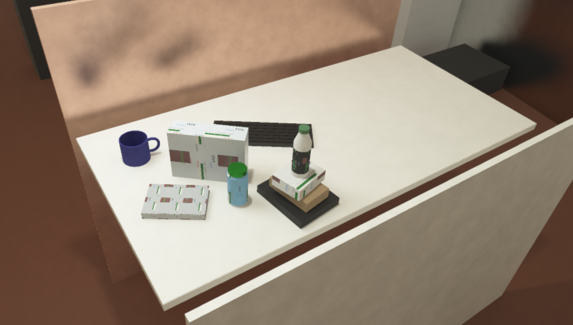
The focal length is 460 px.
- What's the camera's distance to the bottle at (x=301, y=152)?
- 1.28 m
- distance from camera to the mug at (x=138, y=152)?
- 1.46 m
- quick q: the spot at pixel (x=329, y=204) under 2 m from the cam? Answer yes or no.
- yes
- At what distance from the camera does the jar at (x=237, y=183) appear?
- 1.33 m
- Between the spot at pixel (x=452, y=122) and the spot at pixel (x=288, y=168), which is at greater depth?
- the spot at pixel (x=452, y=122)
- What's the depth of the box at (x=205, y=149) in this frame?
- 1.39 m
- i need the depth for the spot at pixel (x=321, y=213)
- 1.37 m
